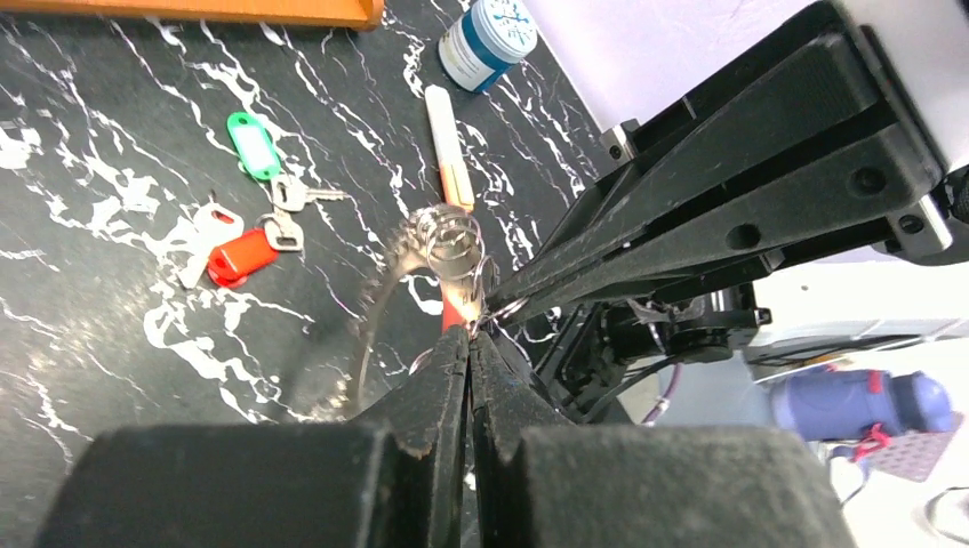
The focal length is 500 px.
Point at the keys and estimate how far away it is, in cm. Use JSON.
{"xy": [285, 234], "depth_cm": 31.6}
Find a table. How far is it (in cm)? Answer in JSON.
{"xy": [115, 344], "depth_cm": 24.5}
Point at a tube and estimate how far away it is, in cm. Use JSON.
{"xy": [449, 137], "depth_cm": 42.6}
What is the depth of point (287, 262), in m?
0.32
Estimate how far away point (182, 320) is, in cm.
26.7
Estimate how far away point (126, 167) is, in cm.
27.0
